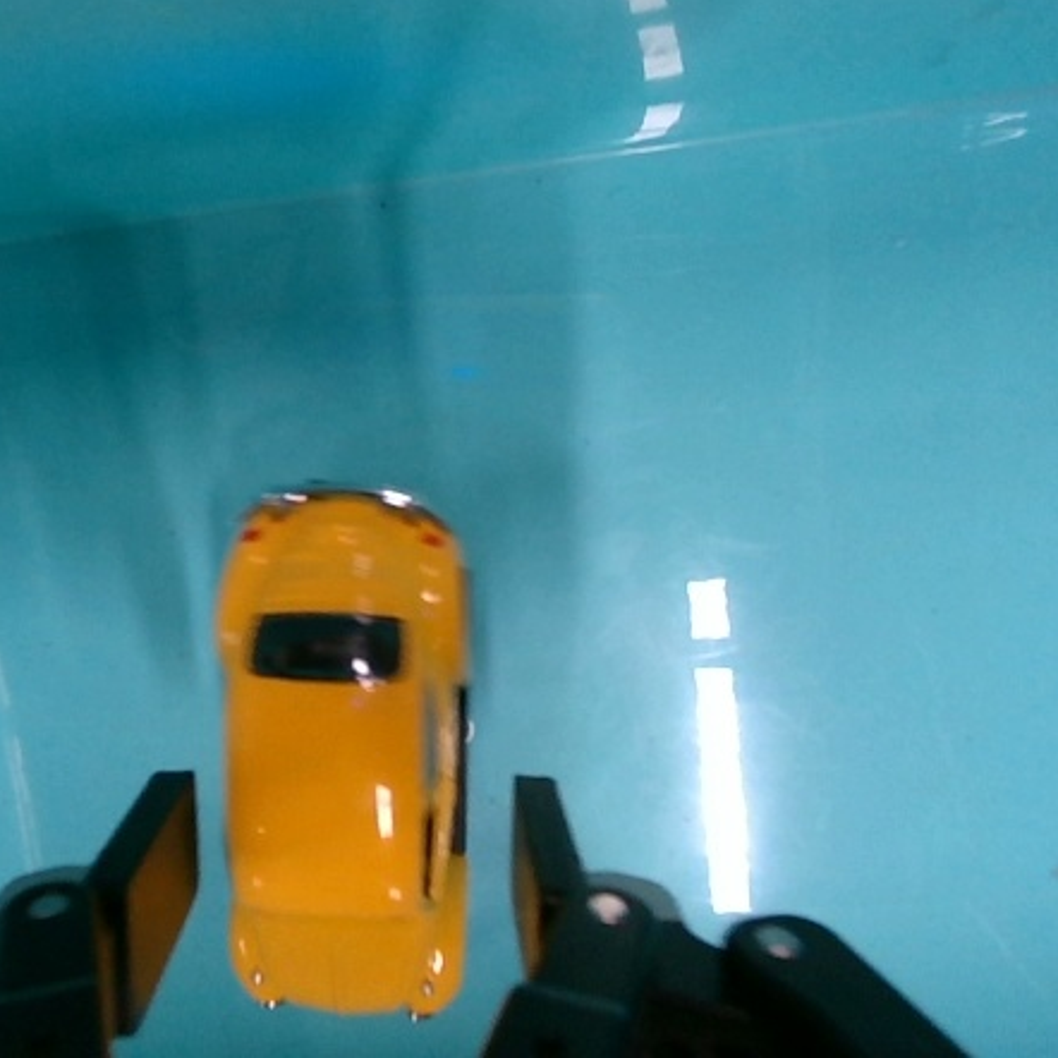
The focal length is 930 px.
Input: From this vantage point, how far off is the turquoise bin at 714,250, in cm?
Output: The depth is 17.3 centimeters.
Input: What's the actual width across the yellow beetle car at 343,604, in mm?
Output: I'd say 37 millimeters.
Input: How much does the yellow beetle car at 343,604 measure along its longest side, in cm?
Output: close to 8.1 centimeters
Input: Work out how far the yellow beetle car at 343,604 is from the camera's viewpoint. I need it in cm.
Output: Approximately 13.8 centimeters.
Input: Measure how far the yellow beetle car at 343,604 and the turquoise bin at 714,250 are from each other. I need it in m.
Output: Somewhere around 0.098 meters.
